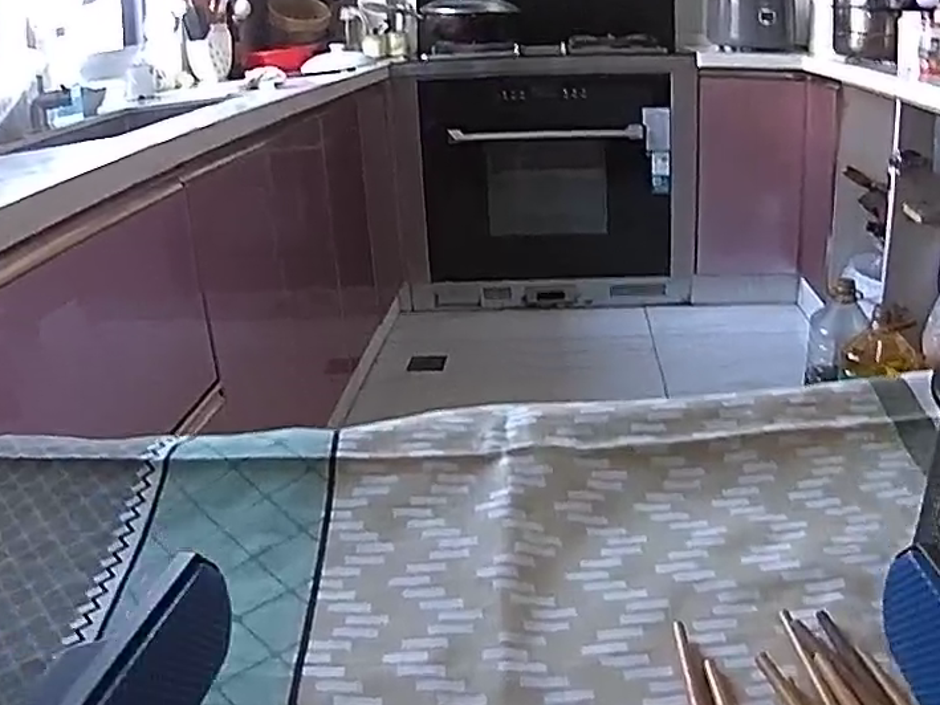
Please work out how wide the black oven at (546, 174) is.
About 74.0 centimeters.
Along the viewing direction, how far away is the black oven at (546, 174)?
About 240.8 centimeters.
